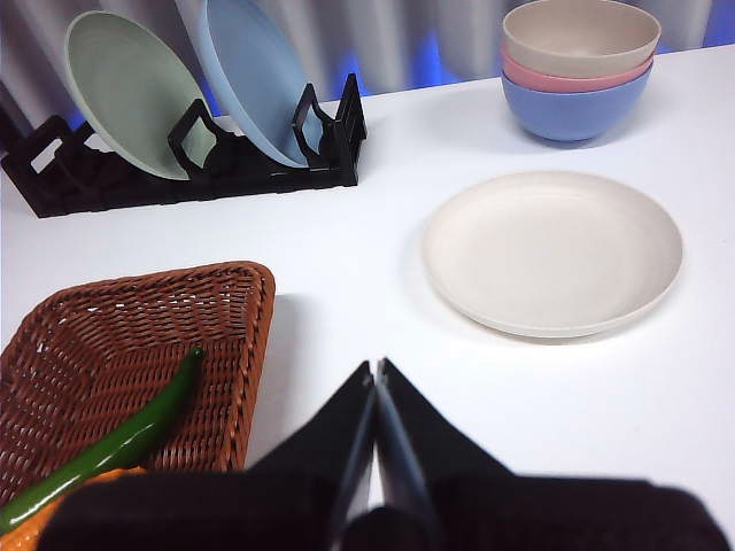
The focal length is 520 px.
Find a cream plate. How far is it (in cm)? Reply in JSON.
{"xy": [555, 250], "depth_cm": 43.6}
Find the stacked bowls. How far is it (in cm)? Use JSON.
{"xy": [578, 67], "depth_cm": 46.7}
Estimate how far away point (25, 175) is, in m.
0.59
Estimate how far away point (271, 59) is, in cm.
59.7
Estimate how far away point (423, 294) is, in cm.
43.1
